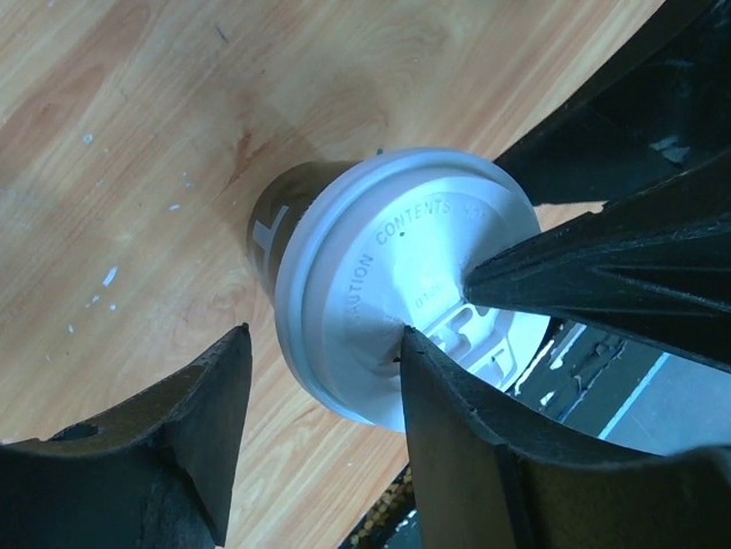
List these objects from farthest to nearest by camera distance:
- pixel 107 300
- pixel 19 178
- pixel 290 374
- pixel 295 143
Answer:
pixel 290 374, pixel 295 143, pixel 107 300, pixel 19 178

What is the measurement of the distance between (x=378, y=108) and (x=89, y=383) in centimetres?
17.7

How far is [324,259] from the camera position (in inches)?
5.13

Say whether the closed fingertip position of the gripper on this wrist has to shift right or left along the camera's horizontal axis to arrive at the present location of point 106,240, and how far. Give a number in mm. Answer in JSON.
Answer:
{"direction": "left", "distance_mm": 91}

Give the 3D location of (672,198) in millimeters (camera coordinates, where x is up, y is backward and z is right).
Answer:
(16, -109, 65)

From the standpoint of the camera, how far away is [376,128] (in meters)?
0.234

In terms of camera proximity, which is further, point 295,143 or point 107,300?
point 295,143

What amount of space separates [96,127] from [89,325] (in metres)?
0.079

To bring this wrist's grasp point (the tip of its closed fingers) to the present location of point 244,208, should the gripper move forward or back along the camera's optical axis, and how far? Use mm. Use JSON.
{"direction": "forward", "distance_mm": 65}

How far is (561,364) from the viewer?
0.359m

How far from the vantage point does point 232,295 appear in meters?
0.222

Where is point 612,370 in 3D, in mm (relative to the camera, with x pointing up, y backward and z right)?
(-72, -386, 186)

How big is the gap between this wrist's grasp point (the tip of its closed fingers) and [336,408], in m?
0.021

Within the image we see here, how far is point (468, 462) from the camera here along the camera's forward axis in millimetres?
78

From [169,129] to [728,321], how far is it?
0.193 m

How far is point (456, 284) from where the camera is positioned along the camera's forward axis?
149 mm

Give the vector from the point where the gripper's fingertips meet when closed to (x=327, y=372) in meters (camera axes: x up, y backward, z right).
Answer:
(-0.008, 0.015, 0.002)

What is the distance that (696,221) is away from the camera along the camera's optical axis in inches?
4.07

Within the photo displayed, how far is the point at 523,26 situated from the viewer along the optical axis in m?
0.258

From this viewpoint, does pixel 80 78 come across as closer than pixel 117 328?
Yes

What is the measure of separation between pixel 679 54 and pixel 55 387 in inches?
9.41

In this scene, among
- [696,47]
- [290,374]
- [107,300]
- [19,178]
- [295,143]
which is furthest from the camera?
[290,374]

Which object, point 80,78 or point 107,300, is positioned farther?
point 107,300

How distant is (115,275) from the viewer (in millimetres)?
194

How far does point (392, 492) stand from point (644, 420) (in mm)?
241

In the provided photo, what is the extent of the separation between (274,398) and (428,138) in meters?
0.152

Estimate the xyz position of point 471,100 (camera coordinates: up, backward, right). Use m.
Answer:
(0.088, -0.255, 0.053)
